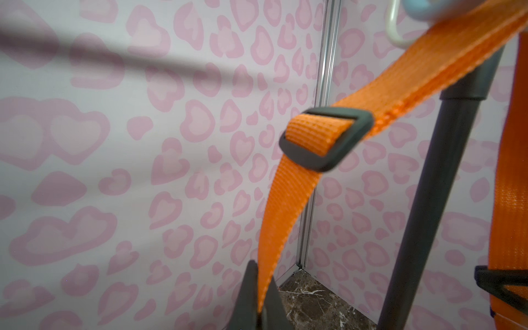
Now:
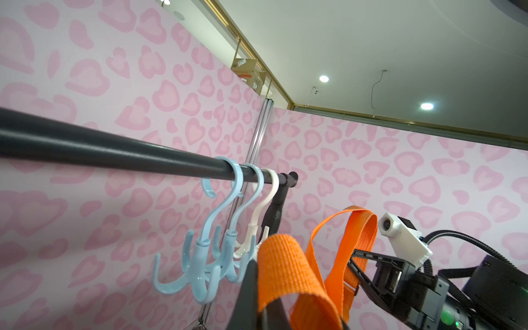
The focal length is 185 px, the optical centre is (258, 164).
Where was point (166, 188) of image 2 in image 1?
[226, 102]
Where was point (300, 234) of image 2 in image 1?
hidden
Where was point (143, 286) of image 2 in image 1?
[232, 228]
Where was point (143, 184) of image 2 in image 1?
[196, 94]
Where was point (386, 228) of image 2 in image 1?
out of view
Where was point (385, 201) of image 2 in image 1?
out of view
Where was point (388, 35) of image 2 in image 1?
out of view
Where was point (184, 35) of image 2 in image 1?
out of view
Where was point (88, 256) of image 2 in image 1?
[159, 193]
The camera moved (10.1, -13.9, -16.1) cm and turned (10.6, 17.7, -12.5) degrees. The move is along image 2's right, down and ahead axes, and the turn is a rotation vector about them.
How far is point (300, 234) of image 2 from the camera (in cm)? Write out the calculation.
Match in image 1: hidden, so can't triangulate
Estimated depth: about 68.5 cm
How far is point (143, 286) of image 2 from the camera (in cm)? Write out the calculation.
Match in image 1: (232, 228)
Lens distortion: small, but non-square pixels can throw off triangulation
Estimated depth: about 54.1 cm
